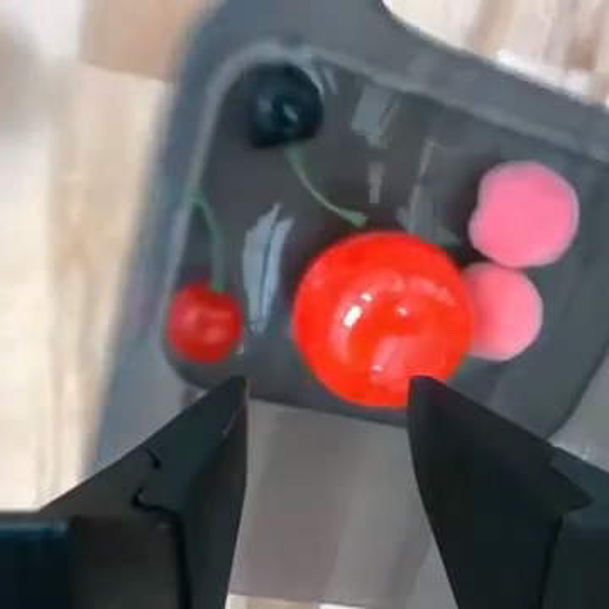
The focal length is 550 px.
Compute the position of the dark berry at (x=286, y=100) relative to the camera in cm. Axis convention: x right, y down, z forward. (0.0, -5.8, 15.3)
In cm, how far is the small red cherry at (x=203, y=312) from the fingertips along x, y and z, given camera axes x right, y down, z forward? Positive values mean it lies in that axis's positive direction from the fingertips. (-3.7, -1.8, 6.3)
